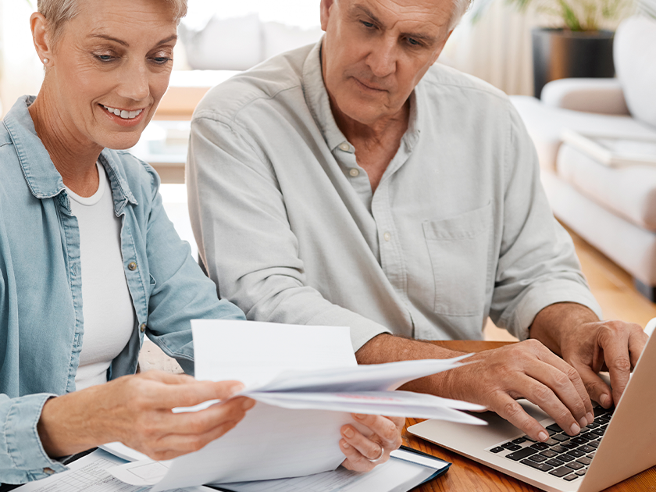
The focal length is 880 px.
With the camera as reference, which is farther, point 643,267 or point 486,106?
point 643,267

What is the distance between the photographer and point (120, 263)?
1131mm

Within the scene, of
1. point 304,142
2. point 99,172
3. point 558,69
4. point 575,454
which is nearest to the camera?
point 575,454

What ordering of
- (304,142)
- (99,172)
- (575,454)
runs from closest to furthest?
(575,454) → (99,172) → (304,142)

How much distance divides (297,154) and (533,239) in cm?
44

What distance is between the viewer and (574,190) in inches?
167

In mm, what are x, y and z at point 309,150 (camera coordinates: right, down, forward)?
(-31, -159, 1471)

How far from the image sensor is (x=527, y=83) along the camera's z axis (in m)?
6.87

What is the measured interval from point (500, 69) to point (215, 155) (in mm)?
5765

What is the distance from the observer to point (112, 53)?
1.02m

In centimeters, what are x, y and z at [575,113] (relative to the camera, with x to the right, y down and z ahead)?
(132, -71, 490)

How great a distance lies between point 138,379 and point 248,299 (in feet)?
1.92

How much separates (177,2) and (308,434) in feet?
1.75

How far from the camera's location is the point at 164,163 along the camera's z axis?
343 centimetres

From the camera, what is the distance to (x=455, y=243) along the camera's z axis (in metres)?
1.54

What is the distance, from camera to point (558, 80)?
5449mm

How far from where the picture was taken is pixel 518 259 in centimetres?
158

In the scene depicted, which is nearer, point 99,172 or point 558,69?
point 99,172

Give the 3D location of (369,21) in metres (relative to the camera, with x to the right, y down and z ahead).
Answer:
(0.06, -0.35, 1.39)

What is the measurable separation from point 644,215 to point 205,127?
2440 millimetres

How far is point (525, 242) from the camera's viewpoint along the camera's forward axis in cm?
158

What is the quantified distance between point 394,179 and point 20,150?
69 cm

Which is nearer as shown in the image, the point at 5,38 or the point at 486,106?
the point at 486,106
